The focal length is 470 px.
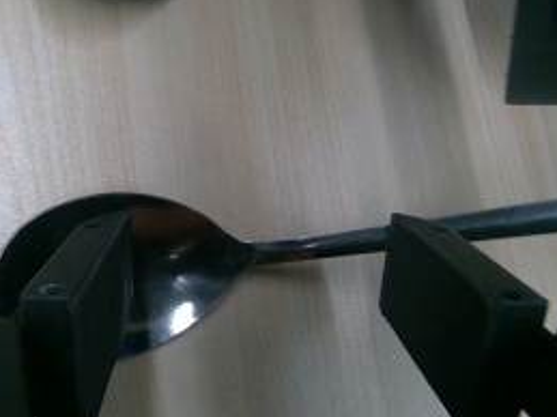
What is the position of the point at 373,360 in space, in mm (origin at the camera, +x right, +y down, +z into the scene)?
(24, 39, 123)

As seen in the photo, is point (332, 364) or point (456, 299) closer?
point (456, 299)

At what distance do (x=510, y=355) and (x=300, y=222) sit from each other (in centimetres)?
6.4

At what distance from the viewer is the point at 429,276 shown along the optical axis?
8.1 cm

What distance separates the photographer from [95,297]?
0.217ft

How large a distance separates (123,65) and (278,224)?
0.057 m

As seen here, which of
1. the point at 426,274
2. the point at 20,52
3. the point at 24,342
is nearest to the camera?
the point at 24,342

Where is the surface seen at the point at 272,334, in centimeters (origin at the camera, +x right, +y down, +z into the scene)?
(-0.2, 3.1, 11.5)

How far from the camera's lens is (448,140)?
14.3cm

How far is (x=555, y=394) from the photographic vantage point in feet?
0.197

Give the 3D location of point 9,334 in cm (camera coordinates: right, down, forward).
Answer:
(-3.5, 1.6, 5.6)

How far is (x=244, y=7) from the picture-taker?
129 mm

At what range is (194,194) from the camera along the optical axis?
115 millimetres

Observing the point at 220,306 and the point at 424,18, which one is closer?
the point at 220,306

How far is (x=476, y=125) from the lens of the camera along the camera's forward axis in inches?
5.79

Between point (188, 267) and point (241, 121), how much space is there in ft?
0.152

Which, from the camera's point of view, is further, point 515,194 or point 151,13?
point 515,194

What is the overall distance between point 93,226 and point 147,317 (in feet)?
0.071

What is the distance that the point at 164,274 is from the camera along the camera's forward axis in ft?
0.301

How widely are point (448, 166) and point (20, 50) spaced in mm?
119

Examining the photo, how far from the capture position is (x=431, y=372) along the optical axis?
0.262ft

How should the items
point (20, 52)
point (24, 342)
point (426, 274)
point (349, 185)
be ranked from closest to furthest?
point (24, 342) → point (426, 274) → point (20, 52) → point (349, 185)
